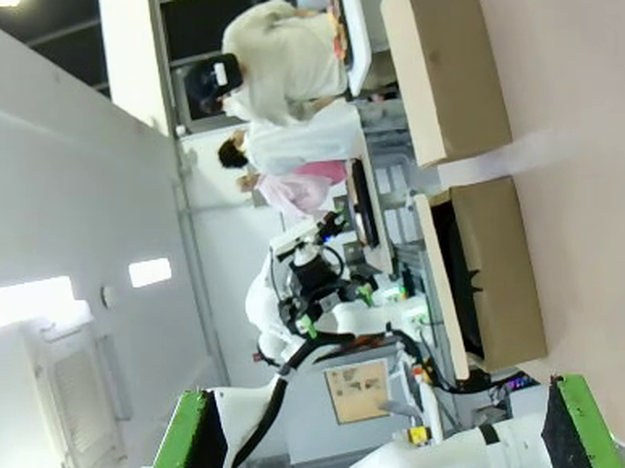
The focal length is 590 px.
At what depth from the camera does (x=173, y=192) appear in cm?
597.7

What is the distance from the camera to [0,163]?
104.47 inches

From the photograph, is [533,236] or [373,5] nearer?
[533,236]

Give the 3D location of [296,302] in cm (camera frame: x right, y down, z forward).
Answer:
(-2.6, 10.9, 93.6)

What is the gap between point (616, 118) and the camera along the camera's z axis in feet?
1.419

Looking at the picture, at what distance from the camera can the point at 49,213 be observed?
3.088 metres

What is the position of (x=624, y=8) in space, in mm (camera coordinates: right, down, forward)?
(230, -171, 375)

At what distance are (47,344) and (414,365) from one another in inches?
72.25

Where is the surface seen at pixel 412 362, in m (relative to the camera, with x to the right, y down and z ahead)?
(0.488, 0.630, 2.821)

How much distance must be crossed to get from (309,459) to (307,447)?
113mm

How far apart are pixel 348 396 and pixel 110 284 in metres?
1.728

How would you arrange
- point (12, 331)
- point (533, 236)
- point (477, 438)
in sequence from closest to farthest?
point (533, 236) → point (477, 438) → point (12, 331)

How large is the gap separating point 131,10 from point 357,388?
461.0 centimetres

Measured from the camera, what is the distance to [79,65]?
5623 mm

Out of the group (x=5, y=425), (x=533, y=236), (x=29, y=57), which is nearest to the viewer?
(x=533, y=236)

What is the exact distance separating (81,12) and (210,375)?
3.997m

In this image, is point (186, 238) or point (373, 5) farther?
point (186, 238)

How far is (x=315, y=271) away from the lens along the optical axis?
0.935 meters

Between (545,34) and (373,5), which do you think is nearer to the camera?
(545,34)

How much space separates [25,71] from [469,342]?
3.146 metres

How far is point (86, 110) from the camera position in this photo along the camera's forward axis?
13.026ft

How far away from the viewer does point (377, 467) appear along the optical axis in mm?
878

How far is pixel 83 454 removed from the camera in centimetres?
275.0
